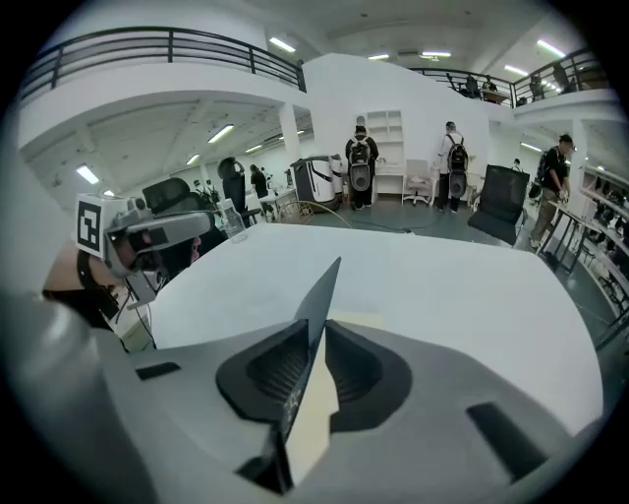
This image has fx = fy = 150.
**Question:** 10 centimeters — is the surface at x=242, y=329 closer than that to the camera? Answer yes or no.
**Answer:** No.

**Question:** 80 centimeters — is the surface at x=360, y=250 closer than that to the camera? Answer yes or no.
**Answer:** Yes.

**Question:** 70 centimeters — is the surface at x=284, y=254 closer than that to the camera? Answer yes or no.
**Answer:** Yes.

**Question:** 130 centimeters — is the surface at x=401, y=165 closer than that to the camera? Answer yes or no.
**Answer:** No.

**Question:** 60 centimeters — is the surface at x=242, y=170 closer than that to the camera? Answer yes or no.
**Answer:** No.

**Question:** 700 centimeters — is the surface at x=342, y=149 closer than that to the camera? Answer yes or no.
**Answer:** Yes.

